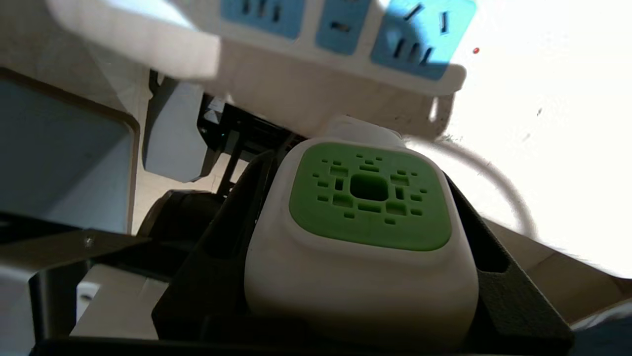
Camera-to-pixel (61, 287) range in centimeters? About 27.1 cm.
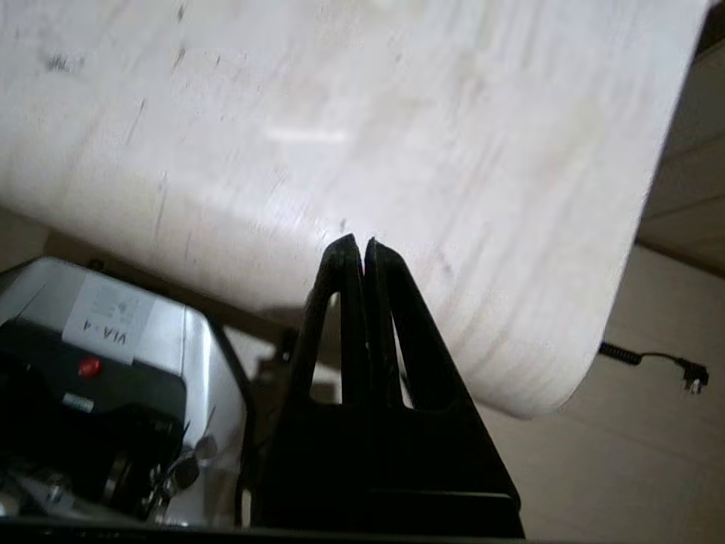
Camera-to-pixel (719, 500) range in centimeters? About 102.4 cm.
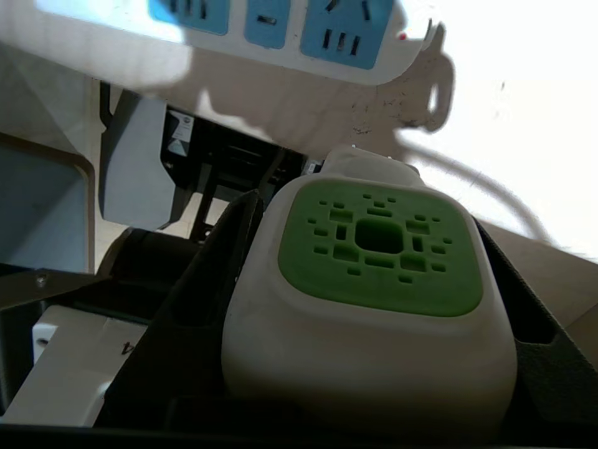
Camera-to-pixel (25, 284) range in centimeters? About 34.5 cm.
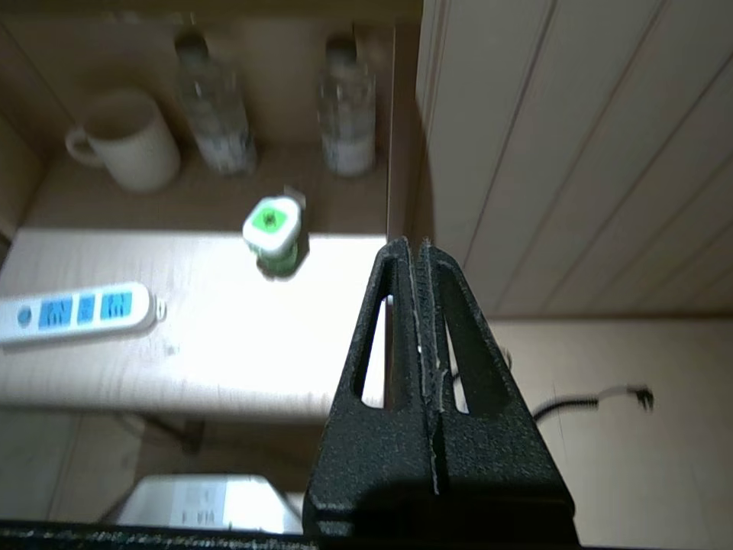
Camera-to-pixel (665, 154) range in centimeters? About 66.1 cm.
